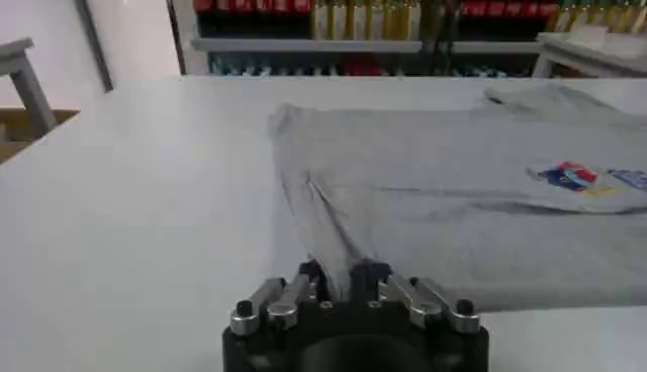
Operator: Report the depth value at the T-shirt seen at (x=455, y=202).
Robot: 287 mm
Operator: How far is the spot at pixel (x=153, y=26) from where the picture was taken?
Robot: 1753 mm
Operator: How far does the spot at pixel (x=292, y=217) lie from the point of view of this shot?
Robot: 277 mm
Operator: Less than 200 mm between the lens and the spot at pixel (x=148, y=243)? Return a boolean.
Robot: false
